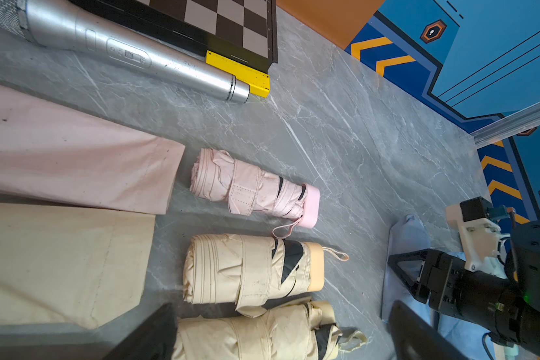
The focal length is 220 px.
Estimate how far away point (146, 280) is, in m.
0.202
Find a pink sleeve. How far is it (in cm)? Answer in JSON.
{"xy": [81, 157], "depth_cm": 18.8}
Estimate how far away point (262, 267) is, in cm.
21.2
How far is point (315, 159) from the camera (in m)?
0.347
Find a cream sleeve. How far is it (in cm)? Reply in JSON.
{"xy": [57, 262], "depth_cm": 15.6}
